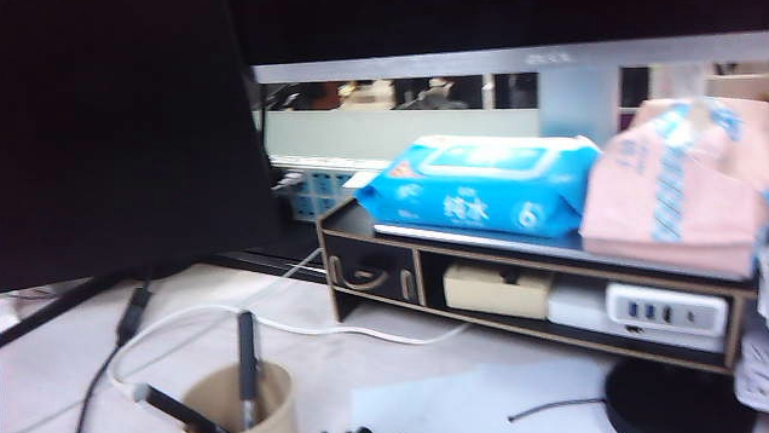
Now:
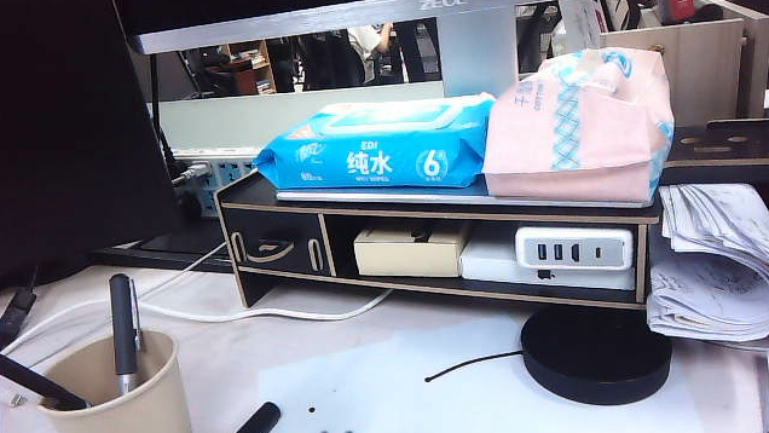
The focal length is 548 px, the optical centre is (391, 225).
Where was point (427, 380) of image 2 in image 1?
[510, 420]
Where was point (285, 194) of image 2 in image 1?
[382, 226]
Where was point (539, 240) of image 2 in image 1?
[632, 298]
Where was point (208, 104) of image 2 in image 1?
[303, 116]
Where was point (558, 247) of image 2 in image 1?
[649, 307]
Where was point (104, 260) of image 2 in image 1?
[209, 260]
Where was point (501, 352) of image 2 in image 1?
[582, 398]
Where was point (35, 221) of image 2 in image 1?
[154, 228]
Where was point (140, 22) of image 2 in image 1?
[256, 54]
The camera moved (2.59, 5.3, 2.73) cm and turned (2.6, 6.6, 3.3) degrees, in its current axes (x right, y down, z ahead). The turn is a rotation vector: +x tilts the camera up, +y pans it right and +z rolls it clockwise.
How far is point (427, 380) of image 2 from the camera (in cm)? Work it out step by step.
In image 1: (510, 420)
Lens distortion: small
With the camera's turn undone = (510, 420) rotated by (-2.6, -6.6, -3.3) degrees = (458, 439)
Disparity in y = 439 - 380 = 59 px
Pixels from centre = 439 - 225 = 214 px
Depth = (focal length * move down - pixels from centre * move ahead) / disparity = (548 * 5.3 - 214 * 2.73) / 59 = (2904.4 - 584.22) / 59 = 2320.18 / 59 = 39.3 cm
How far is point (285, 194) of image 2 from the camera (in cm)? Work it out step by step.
In image 1: (382, 226)
Lens distortion: small
With the camera's turn undone = (382, 226) rotated by (-2.6, -6.6, -3.3) degrees = (319, 253)
Disparity in y = 253 - 194 = 59 px
Pixels from centre = 253 - 225 = 28 px
Depth = (focal length * move down - pixels from centre * move ahead) / disparity = (548 * 5.3 - 28 * 2.73) / 59 = (2904.4 - 76.44) / 59 = 2827.96 / 59 = 47.9 cm
